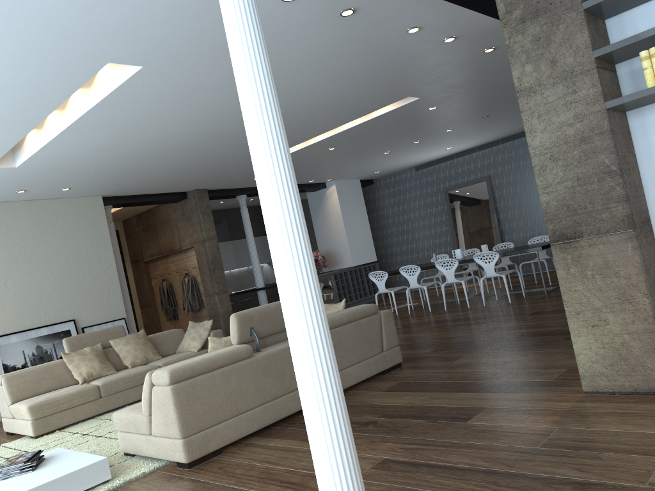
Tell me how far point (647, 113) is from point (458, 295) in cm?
773

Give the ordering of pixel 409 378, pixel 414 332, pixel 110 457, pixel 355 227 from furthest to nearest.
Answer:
pixel 355 227 > pixel 414 332 > pixel 409 378 > pixel 110 457

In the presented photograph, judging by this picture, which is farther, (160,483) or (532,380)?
(532,380)

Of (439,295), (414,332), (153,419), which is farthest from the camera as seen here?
(439,295)

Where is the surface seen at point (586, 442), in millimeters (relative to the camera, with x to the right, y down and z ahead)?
(1344, 1022, 2939)

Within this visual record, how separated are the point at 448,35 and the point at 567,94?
6.58 ft

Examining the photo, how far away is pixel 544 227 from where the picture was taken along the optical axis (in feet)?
39.1

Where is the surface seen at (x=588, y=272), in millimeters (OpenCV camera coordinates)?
(1643, 171, 3575)

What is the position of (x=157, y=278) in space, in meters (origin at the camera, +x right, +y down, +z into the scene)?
(-3.58, 0.70, 11.97)

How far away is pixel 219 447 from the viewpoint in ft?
13.3

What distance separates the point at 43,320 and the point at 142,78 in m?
5.04

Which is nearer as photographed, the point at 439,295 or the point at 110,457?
the point at 110,457

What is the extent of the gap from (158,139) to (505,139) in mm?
8170

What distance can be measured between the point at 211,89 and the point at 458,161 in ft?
28.9

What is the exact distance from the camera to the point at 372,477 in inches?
121

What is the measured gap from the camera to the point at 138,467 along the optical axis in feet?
13.5

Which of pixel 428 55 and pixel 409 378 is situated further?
pixel 428 55

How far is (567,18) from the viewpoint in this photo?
347 centimetres

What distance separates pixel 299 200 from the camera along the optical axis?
7.75 feet

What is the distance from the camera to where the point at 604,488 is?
2.43 meters

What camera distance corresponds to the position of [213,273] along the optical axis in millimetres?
10452

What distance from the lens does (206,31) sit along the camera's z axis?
13.4 feet

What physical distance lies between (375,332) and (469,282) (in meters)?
8.02
